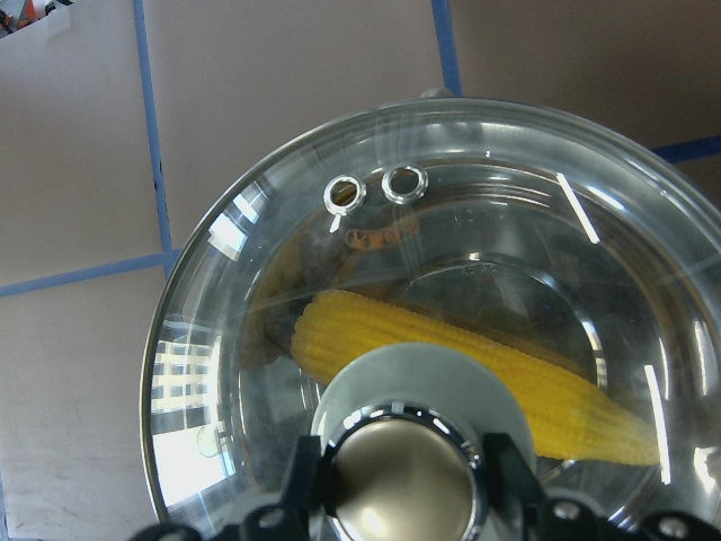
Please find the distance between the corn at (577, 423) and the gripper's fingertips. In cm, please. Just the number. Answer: 9.6
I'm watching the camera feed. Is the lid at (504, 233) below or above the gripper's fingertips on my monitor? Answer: above
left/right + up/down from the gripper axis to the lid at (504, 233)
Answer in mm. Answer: right: 48 / up: 68
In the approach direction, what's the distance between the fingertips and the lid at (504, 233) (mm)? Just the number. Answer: 70
